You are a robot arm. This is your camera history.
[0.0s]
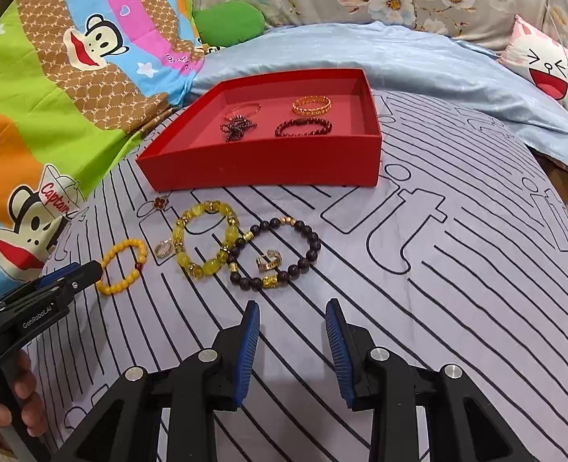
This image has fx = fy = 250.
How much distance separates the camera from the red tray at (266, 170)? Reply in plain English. That's 21.0 centimeters.
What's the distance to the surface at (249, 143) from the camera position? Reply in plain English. Around 19.0 centimeters.
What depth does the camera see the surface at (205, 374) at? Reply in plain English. Somewhere near 6.6 centimeters.
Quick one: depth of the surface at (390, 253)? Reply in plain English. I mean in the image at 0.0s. 16.2 centimeters or so.
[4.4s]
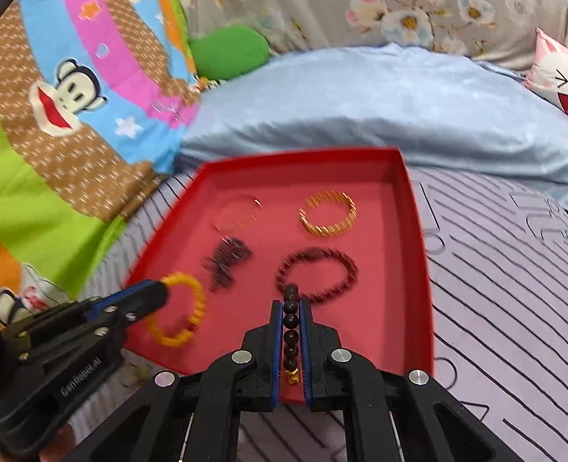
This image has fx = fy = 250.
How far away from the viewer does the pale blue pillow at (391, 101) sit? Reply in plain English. I'd estimate 37.3 centimeters.
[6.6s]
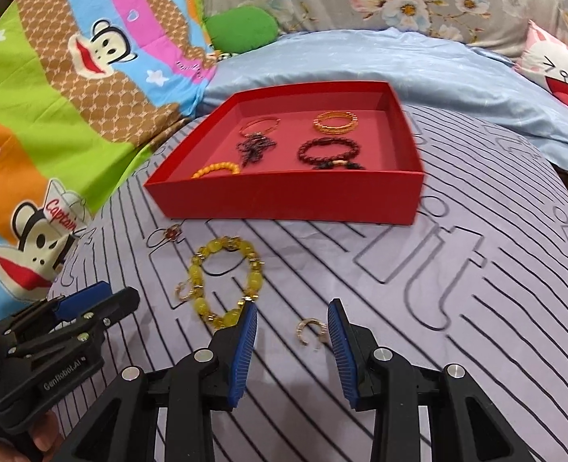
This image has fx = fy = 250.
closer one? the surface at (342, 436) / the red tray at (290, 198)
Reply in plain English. The surface at (342, 436), it seems.
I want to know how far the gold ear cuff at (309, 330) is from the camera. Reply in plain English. Around 14.4 centimeters.
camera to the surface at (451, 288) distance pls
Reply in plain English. Looks like 13.7 centimeters.
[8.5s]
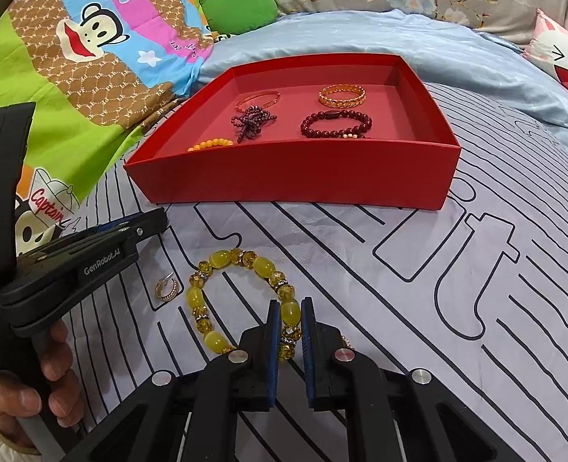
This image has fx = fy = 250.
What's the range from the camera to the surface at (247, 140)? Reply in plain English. Looks like 23.7 centimeters.
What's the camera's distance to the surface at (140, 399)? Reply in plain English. Its depth is about 5.1 centimeters.
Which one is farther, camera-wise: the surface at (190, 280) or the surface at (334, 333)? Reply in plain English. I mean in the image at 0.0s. The surface at (190, 280), it's more distant.
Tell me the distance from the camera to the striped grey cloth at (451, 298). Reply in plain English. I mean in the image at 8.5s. Estimated at 10.7 centimeters.
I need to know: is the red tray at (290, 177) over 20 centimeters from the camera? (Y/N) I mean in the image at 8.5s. N.
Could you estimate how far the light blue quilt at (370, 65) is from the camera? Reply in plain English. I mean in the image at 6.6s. 42.0 centimeters from the camera.
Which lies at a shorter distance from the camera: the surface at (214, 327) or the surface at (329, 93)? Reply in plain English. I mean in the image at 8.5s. The surface at (214, 327), by the look of it.
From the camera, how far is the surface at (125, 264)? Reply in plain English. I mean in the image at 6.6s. Around 21.8 centimeters.
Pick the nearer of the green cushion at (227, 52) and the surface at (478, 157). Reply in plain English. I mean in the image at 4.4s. The surface at (478, 157) is closer.
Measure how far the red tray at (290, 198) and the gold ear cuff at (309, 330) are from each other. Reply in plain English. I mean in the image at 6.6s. Straight line: 9.5 centimeters.
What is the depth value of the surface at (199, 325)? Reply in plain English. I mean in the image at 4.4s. The depth is 19.8 centimeters.
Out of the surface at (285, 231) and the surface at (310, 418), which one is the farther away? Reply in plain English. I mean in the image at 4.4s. That's the surface at (285, 231).
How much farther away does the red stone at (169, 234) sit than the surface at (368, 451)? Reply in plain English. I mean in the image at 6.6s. 14.4 centimeters behind.
